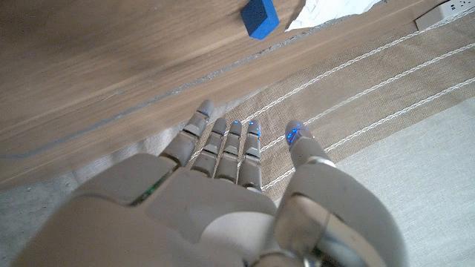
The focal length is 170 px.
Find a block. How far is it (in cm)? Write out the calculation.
Position in the image: (259, 18)
Opposite edges: (244, 24), (276, 12)
Size in pixels = sqrt((276 - 244)^2 + (24 - 12)^2) = 34 px
Real size: about 3.3 cm
Depth = focal length * real size / size in pixels = 170 * 3.3 / 34 = 16.5 cm
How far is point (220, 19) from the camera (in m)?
0.170
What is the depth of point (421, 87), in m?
0.550
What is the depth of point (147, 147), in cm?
53.2
